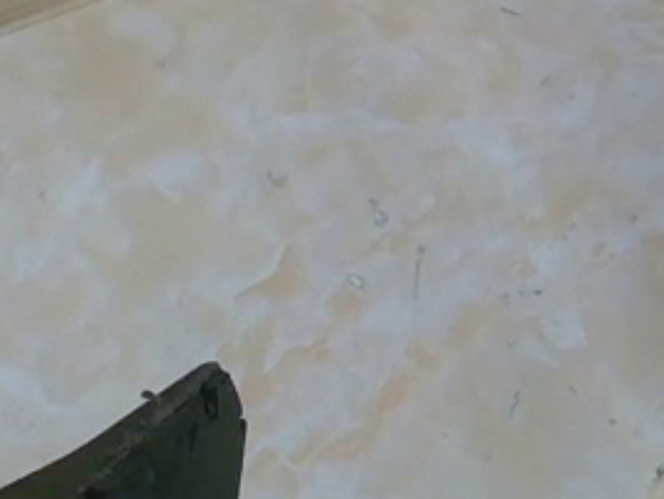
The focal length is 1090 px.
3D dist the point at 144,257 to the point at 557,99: 157 mm
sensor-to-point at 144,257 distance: 389 mm
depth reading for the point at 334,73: 399 mm
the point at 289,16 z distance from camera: 407 mm
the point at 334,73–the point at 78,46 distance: 94 mm
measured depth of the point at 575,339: 365 mm
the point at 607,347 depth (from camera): 363 mm
